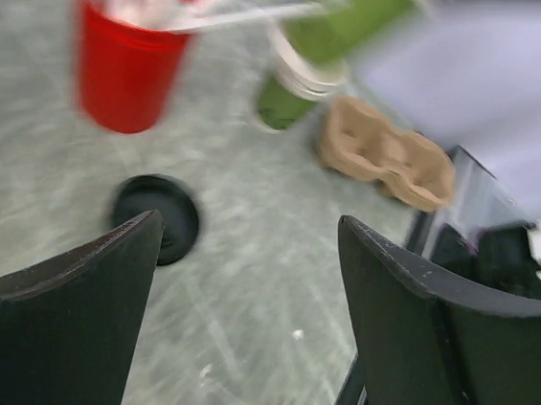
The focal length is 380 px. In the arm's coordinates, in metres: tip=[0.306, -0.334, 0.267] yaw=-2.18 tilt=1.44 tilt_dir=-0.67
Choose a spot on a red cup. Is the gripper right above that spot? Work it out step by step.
Red cup: at (128, 64)
Going straight down, the gripper lands at: (144, 322)
Error right in the image ≈ -0.065 m
Error up in the image ≈ 0.188 m
Image right, in the arm's axes = (cos(yaw), sin(yaw)) = (cos(-2.18), sin(-2.18)) = (-0.572, -0.820)
Image up, in the arm's axes = (-sin(yaw), cos(yaw)) = (0.820, -0.572)
Move = error right · image right + error up · image up = -0.065 · (-0.572, -0.820) + 0.188 · (0.820, -0.572) = (0.191, -0.054) m
Goal = tip + move = (0.306, -0.334) + (0.191, -0.054) = (0.497, -0.388) m
Distance to move = √(0.191² + (-0.054)²) = 0.198 m
Lined up (within 0.02 m)? 0.198 ≥ 0.02, so no
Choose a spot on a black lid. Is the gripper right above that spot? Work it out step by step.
Black lid: at (144, 193)
Going straight down, the gripper lands at: (144, 322)
Error right in the image ≈ -0.024 m
Error up in the image ≈ 0.116 m
Image right, in the arm's axes = (cos(yaw), sin(yaw)) = (cos(-2.18), sin(-2.18)) = (-0.572, -0.820)
Image up, in the arm's axes = (-sin(yaw), cos(yaw)) = (0.820, -0.572)
Move = error right · image right + error up · image up = -0.024 · (-0.572, -0.820) + 0.116 · (0.820, -0.572) = (0.109, -0.047) m
Goal = tip + move = (0.306, -0.334) + (0.109, -0.047) = (0.415, -0.381) m
Distance to move = √(0.109² + (-0.047)²) = 0.119 m
Lined up (within 0.02 m)? 0.119 ≥ 0.02, so no
